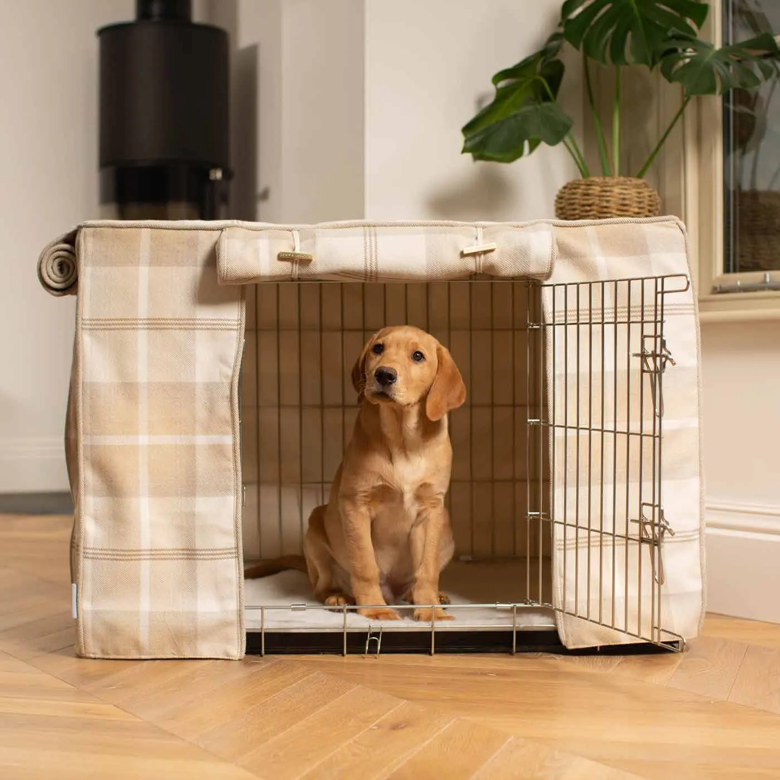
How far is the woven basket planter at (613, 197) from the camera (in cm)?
252.9
